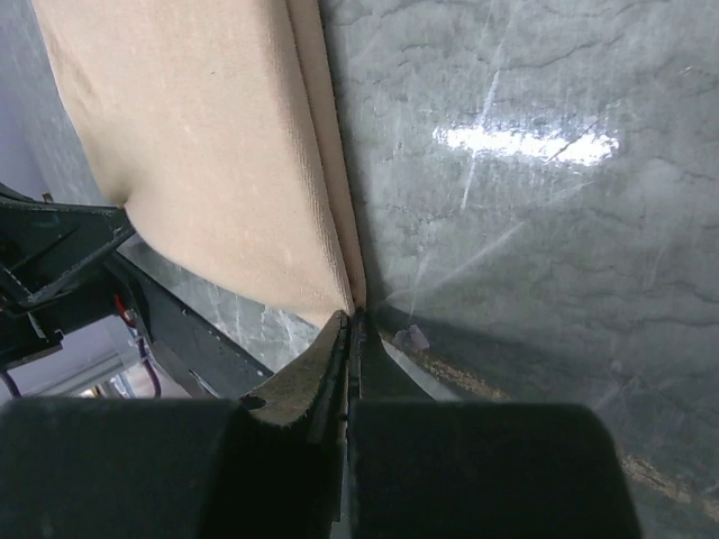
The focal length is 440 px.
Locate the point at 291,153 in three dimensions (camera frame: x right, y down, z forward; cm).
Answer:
(-2.3, -3.4, 13.3)

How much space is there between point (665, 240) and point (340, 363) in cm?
6.8

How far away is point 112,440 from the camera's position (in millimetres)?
32

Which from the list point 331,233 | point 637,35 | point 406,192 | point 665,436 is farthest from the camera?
point 331,233

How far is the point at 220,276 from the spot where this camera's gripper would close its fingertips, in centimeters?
9.9

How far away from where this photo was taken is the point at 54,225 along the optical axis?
11.29 inches

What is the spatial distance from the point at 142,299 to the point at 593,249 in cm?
41.2

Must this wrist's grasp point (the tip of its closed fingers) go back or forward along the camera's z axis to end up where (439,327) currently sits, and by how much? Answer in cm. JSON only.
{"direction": "back", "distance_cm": 2.2}

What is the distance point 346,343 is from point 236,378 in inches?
8.05

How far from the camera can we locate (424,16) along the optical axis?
9.1 centimetres

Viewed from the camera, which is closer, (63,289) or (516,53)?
(516,53)

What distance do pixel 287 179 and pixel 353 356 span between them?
0.07m

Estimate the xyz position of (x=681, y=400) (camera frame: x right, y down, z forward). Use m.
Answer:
(0.060, 0.026, 0.084)

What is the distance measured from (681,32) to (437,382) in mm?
105

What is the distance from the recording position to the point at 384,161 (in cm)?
11.6

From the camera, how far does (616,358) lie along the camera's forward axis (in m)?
0.09

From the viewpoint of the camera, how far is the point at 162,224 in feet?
0.82

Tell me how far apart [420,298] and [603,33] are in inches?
3.07

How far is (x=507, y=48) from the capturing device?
0.08 metres

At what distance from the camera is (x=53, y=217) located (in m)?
0.29

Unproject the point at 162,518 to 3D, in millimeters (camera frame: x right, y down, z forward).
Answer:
(-14, 16, 29)

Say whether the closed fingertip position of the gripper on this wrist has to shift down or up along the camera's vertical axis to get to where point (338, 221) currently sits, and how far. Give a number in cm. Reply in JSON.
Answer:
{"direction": "up", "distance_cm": 3.2}

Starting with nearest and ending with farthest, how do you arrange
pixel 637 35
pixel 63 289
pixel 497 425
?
pixel 497 425
pixel 637 35
pixel 63 289

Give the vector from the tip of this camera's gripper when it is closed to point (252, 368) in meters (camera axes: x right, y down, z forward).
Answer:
(-0.064, 0.043, 0.115)

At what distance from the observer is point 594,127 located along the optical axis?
0.08 metres

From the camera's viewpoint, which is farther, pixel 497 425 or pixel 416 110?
pixel 416 110

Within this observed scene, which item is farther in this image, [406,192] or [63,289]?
[63,289]
